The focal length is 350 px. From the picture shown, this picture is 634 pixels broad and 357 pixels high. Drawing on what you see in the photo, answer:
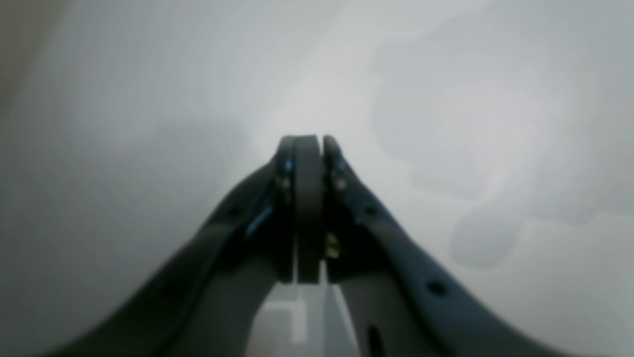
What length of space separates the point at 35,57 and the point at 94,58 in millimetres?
46

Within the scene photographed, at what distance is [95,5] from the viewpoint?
0.629 feet

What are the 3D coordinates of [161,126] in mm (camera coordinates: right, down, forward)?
(-77, -26, 168)

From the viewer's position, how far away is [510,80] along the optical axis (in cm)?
13.0

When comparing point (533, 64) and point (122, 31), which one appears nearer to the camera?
point (533, 64)

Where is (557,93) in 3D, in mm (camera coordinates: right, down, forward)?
(86, -30, 125)

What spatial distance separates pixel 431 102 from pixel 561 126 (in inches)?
1.76

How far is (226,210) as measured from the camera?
83 mm

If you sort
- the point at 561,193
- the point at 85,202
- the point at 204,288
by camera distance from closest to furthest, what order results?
1. the point at 204,288
2. the point at 561,193
3. the point at 85,202

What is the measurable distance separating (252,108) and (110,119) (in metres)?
0.081

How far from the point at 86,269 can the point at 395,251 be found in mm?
166

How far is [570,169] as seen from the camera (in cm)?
12.1

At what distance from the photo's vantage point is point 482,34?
0.442 ft

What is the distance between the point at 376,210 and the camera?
0.274 feet

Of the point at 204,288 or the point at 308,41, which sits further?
the point at 308,41

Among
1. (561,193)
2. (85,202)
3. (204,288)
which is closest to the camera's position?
(204,288)

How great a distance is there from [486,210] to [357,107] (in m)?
0.062

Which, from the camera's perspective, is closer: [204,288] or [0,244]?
[204,288]

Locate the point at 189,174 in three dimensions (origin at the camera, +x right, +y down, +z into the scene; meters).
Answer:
(-0.060, -0.002, 0.160)

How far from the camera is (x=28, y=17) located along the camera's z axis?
0.204 meters

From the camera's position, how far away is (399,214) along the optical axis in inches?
5.23

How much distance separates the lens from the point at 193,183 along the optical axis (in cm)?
15.8

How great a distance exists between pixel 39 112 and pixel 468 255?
231 mm
